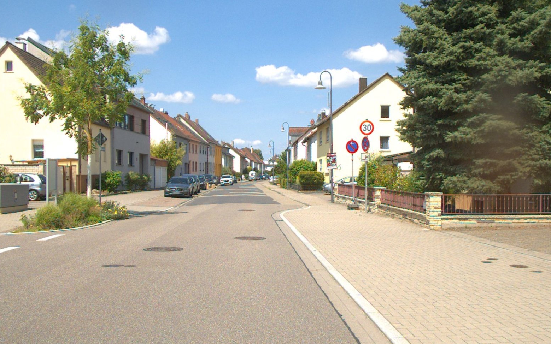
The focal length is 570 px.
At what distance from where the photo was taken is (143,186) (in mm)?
55375

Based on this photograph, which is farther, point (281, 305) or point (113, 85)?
point (113, 85)

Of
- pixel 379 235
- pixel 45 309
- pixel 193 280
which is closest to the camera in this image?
pixel 45 309

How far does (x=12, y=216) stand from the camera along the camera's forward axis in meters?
20.9

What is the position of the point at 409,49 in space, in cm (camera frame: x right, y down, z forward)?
(437, -379, 1873)

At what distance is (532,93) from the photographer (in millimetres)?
17274

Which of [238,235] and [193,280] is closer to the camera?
[193,280]

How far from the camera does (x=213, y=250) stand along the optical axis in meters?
11.7

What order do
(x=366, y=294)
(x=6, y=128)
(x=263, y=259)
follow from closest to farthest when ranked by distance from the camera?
(x=366, y=294)
(x=263, y=259)
(x=6, y=128)

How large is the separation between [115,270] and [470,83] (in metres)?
11.9

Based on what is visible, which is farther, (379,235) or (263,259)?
(379,235)

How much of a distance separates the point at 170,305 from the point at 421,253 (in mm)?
5904

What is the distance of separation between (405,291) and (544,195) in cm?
1474

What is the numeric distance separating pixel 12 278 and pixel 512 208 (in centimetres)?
1527

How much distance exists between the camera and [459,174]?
1702cm

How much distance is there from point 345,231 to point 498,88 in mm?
6128

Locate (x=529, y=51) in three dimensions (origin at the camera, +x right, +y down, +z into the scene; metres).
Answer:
(7.26, -3.29, 16.50)

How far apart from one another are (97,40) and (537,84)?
1531 cm

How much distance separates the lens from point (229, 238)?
46.0 feet

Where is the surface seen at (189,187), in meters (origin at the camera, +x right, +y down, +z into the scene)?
(-6.21, 1.06, 41.07)

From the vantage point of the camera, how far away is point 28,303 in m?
6.83

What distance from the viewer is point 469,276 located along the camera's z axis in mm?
8642

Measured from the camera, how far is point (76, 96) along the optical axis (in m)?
19.6
